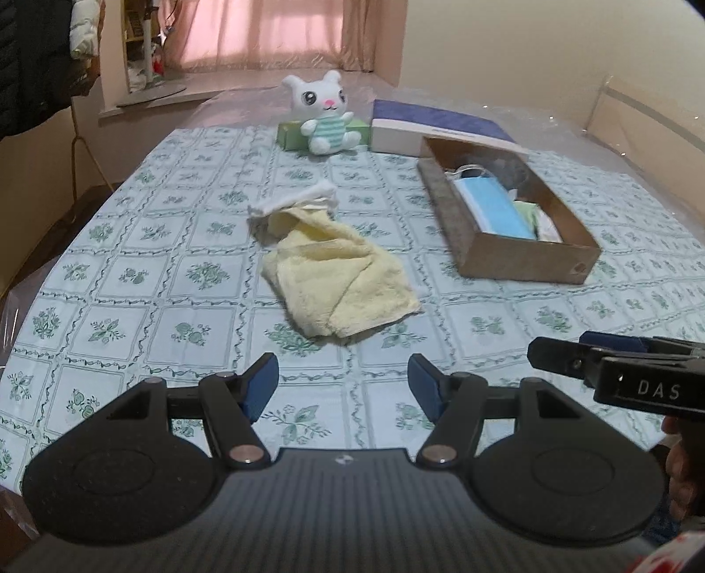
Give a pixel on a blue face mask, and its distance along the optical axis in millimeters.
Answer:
(491, 207), 444 millimeters

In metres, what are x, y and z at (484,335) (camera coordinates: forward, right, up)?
(0.319, 0.147, -0.058)

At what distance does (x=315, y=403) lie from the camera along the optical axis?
25.7 cm

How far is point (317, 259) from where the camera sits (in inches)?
13.56

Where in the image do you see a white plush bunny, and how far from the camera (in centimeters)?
[324, 115], 58.0 centimeters

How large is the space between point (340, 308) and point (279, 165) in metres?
0.384

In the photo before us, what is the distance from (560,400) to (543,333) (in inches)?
11.87

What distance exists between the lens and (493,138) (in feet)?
2.141

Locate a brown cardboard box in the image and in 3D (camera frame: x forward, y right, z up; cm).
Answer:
[525, 260], at (36.6, 22.6, 2.4)

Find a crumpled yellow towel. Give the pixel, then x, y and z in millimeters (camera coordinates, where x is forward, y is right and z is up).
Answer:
[339,273], at (320, -4, 6)

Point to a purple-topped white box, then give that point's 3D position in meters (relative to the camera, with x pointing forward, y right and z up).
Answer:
(436, 126), at (0.669, 0.211, 0.348)

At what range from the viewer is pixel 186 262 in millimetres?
363

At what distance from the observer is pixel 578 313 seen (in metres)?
0.346

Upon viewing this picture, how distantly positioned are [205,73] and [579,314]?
2.293 metres

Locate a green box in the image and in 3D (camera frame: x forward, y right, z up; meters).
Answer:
(291, 132), at (0.619, -0.106, 0.299)

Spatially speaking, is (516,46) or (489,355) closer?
(489,355)

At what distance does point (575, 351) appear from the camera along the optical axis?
13.7 centimetres

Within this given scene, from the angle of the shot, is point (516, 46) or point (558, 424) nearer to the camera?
point (558, 424)

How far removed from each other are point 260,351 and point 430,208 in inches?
13.71

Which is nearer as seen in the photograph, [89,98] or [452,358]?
[452,358]

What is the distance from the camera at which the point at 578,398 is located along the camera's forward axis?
25.8 cm

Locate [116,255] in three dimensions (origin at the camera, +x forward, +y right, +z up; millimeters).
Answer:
(360, -299, 32)

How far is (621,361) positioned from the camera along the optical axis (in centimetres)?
10.3
